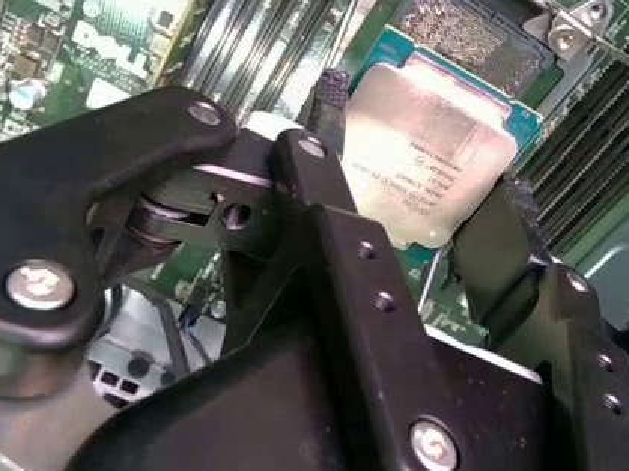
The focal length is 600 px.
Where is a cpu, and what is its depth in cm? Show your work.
Position in the image: (428, 167)
Endpoints: (346, 105), (488, 192)
Size in pixels = √((488 − 346)² + (192 − 105)²) = 167 px
Actual size ≈ 4.2 cm
Depth = focal length × actual size / size in pixels = 600 × 4.2 / 167 = 15.1 cm
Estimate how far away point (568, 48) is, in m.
0.189
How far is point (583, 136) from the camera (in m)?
0.209
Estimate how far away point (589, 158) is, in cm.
21.1
